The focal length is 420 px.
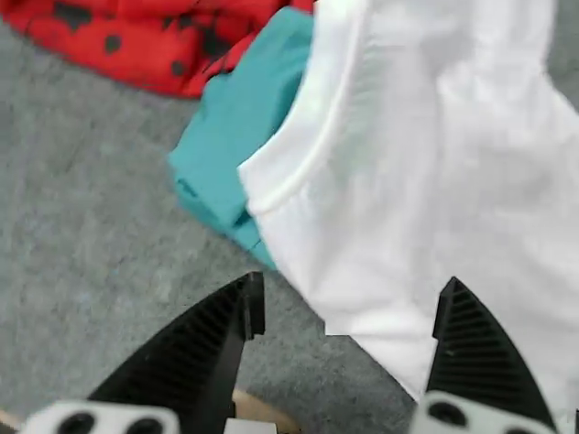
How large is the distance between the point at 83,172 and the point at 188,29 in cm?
10.7

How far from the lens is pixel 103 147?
25.5 centimetres

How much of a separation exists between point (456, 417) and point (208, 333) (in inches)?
2.22

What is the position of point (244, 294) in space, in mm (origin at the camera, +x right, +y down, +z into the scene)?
(-13, 22, 118)

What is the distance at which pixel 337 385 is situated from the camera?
28.2 centimetres

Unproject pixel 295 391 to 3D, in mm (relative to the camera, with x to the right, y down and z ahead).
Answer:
(4, 116, 280)

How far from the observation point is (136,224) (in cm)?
26.0

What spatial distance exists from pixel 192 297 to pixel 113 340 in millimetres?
58

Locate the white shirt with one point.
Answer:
[434, 163]

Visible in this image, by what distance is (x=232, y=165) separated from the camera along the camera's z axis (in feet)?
0.730

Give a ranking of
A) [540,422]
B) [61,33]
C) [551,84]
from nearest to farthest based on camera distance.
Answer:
[540,422] → [61,33] → [551,84]

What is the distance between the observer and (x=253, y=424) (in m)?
0.263

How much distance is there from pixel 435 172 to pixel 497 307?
99mm

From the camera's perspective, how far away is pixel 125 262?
10.31 inches

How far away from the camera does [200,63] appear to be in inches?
9.57

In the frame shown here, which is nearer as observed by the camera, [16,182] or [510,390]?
[510,390]

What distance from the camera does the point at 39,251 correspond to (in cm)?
25.8

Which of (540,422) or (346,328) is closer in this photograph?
(540,422)
